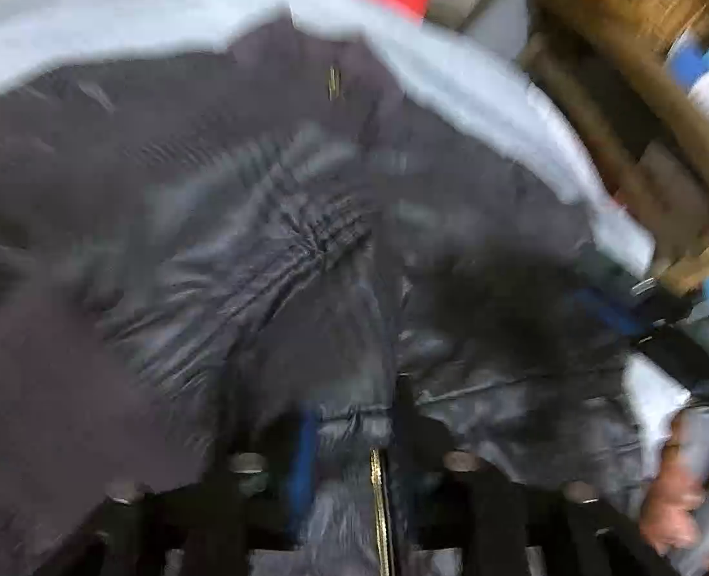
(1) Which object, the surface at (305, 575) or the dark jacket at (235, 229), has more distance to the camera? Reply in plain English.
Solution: Between the surface at (305, 575) and the dark jacket at (235, 229), the more distant from the lens is the dark jacket at (235, 229).
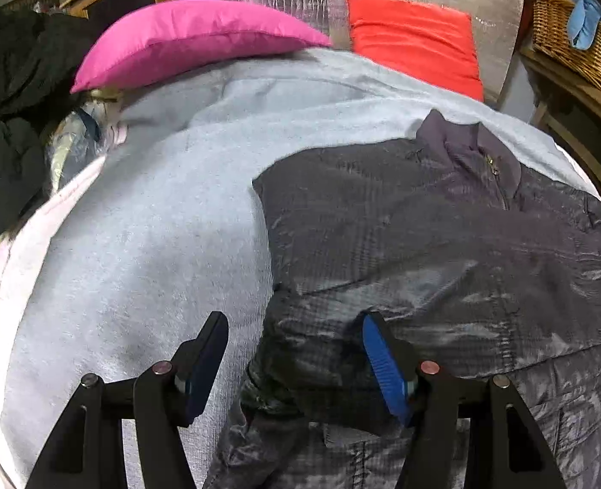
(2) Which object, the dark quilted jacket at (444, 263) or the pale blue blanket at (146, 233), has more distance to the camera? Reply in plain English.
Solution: Between the dark quilted jacket at (444, 263) and the pale blue blanket at (146, 233), the more distant from the lens is the pale blue blanket.
